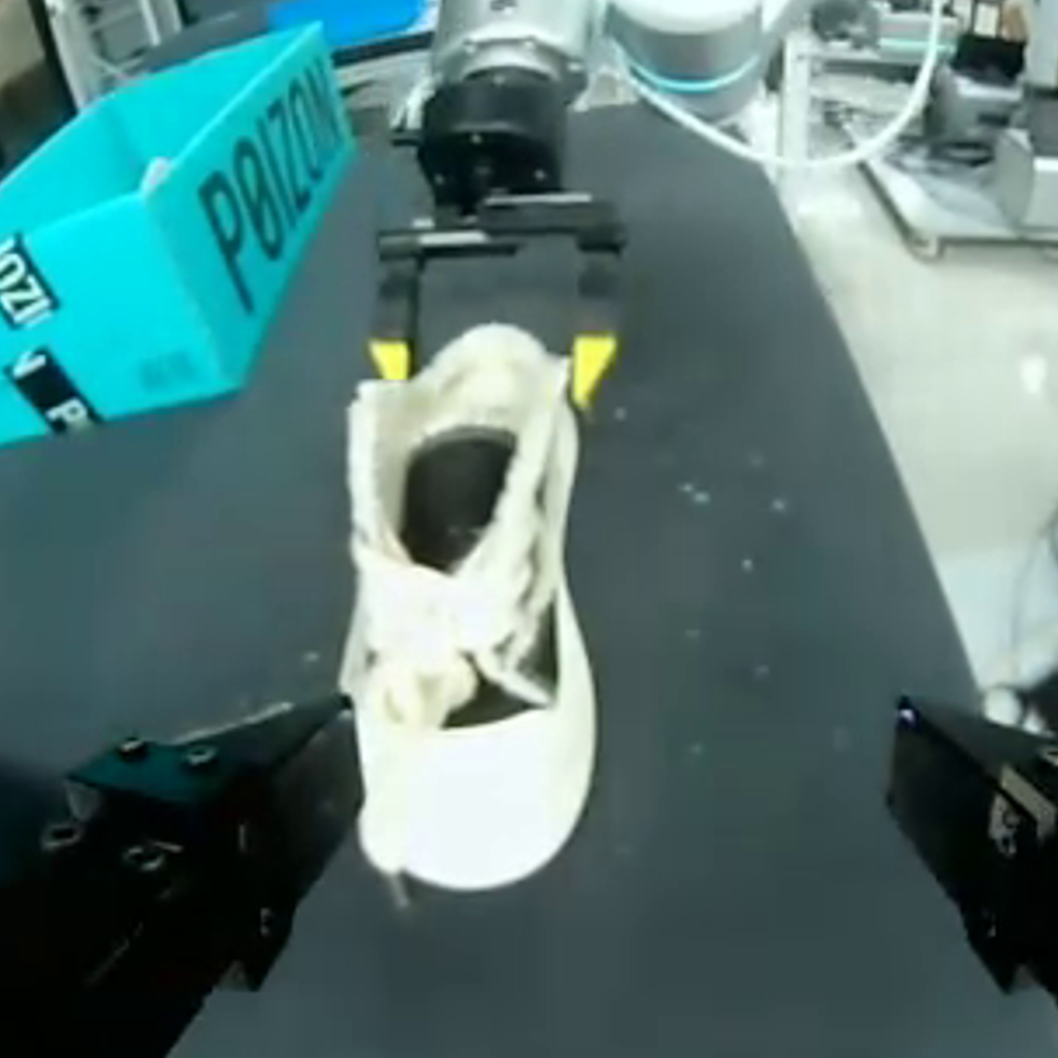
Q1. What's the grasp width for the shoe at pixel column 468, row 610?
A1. 0.077m

